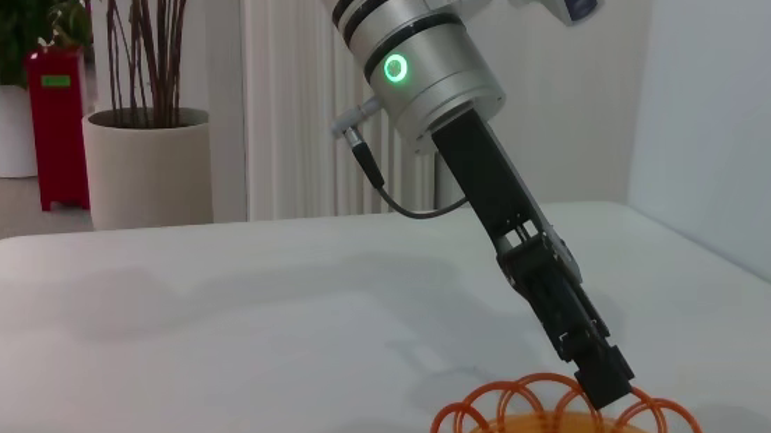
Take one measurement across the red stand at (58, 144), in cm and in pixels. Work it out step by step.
Physical span ≈ 50.2 cm
Opposite edges: (54, 49), (61, 201)
Span in pixels = √((61 - 54)² + (201 - 49)²) = 152 px
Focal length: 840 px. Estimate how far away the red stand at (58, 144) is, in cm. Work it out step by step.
Depth = focal length · physical span / span in pixels = 840 · 50.2 / 152 = 277.4 cm
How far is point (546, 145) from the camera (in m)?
1.239
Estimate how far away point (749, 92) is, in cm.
66.6
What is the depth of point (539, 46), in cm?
124.0
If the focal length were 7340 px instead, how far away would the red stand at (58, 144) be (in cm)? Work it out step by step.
Depth = focal length · physical span / span in pixels = 7340 · 50.2 / 152 = 2424.1 cm
